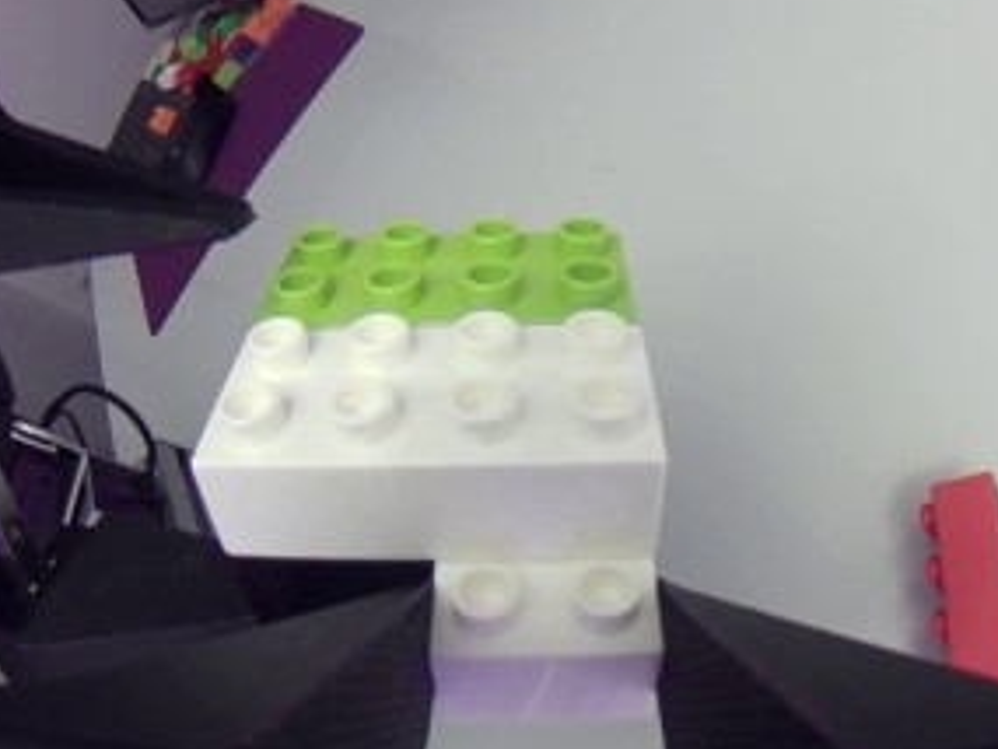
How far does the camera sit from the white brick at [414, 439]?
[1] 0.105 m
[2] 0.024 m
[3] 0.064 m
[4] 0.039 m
[1] 0.105 m
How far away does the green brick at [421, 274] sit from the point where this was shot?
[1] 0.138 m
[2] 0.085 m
[1] 0.138 m
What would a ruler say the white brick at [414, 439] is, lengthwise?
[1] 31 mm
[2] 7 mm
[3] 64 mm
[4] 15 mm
[3] 64 mm
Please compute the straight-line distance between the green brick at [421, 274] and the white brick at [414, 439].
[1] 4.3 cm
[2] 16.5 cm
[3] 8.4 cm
[1] 4.3 cm
